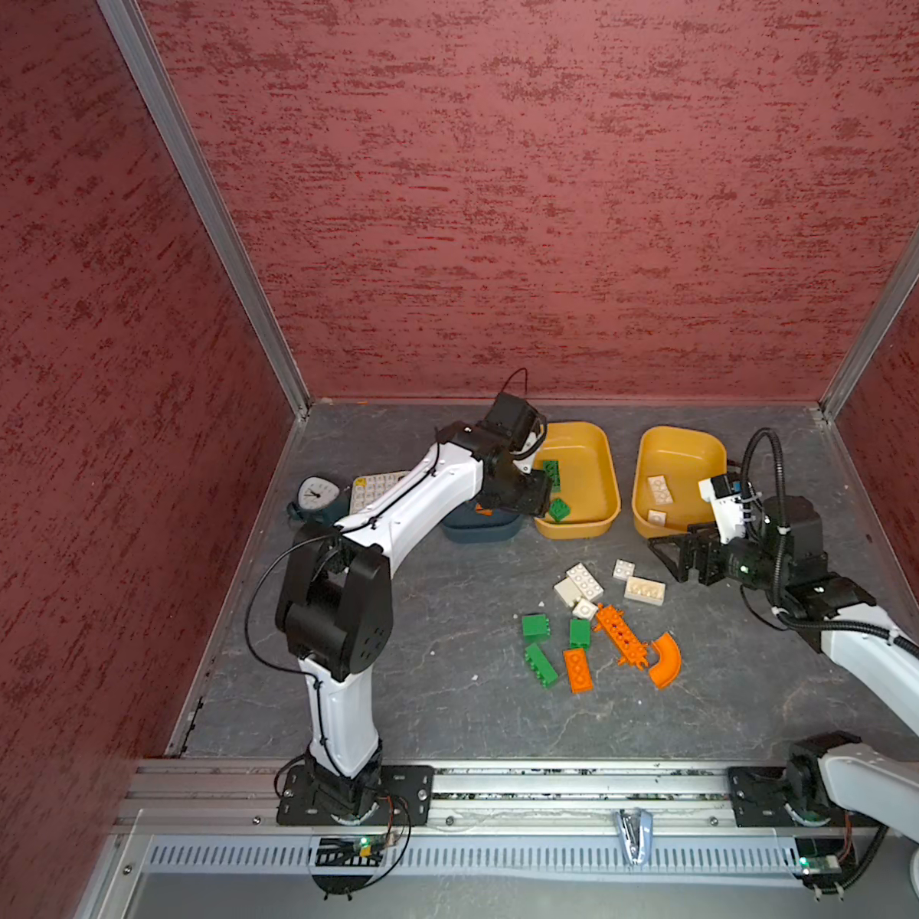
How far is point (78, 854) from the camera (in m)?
0.674
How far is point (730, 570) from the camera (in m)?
0.735
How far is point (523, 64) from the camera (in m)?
0.771
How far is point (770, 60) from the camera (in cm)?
77.3
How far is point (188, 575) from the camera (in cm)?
88.1
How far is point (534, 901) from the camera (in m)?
0.681
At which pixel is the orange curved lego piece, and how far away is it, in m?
(665, 673), 0.857 m
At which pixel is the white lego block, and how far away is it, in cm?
(570, 593), 94.0 cm
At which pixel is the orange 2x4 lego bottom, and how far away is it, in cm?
(578, 674), 85.6 cm
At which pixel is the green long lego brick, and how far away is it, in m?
(541, 665), 0.849 m
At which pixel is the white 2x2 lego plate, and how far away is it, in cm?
(663, 495), 106.8 cm
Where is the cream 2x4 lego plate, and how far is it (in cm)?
(651, 592), 94.6 cm
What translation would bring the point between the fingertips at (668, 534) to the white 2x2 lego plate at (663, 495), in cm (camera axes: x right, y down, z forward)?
4.2, -4.4, 23.0
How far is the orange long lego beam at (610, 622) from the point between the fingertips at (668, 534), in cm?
18.1
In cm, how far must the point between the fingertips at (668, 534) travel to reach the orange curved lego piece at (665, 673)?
21.8
